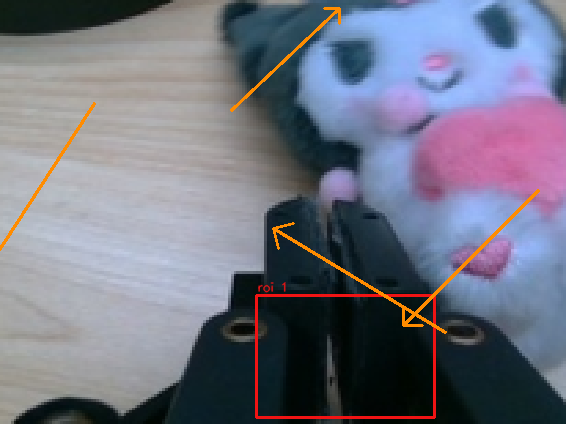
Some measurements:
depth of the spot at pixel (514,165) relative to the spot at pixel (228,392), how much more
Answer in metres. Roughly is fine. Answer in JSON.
{"estimate_m": 0.03}
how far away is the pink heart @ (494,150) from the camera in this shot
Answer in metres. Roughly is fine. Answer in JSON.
{"estimate_m": 0.09}
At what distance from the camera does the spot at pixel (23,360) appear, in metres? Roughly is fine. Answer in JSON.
{"estimate_m": 0.12}
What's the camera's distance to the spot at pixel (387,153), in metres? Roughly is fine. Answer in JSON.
{"estimate_m": 0.11}
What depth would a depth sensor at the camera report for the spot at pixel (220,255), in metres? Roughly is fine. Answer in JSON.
{"estimate_m": 0.14}
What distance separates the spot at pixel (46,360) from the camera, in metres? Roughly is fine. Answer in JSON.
{"estimate_m": 0.12}
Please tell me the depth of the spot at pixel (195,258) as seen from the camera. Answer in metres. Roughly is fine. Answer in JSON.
{"estimate_m": 0.14}
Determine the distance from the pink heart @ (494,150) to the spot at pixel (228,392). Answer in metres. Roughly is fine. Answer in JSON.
{"estimate_m": 0.06}
